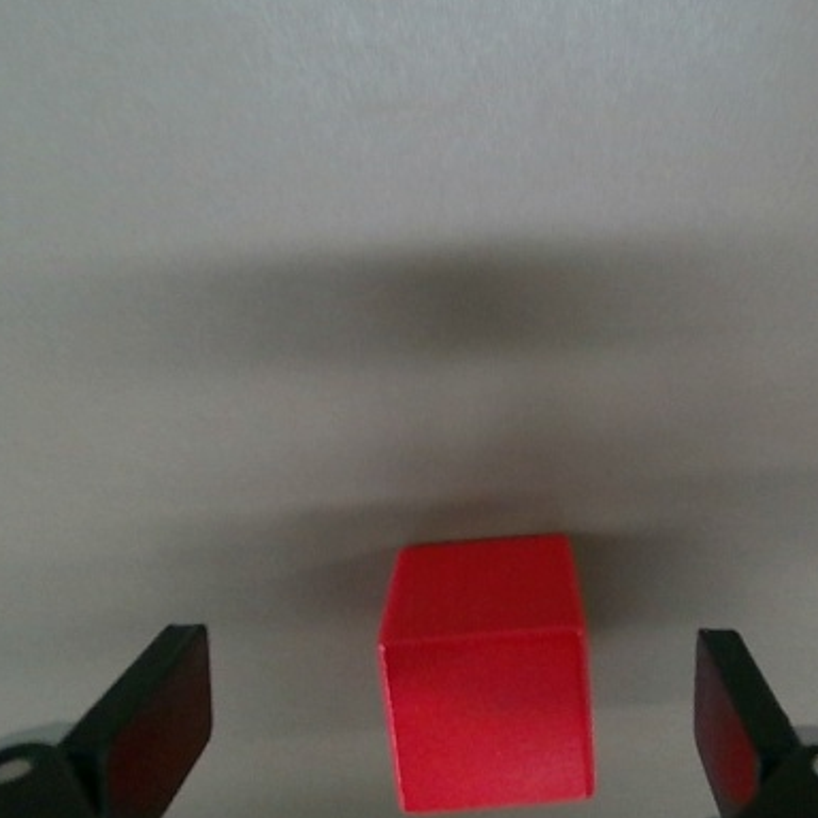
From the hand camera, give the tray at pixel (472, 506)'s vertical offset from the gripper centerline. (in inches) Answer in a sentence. This photo doesn't show any tray.
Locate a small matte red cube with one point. (482, 697)
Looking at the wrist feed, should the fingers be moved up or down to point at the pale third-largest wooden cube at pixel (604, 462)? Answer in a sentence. I don't see any pale third-largest wooden cube in this image.
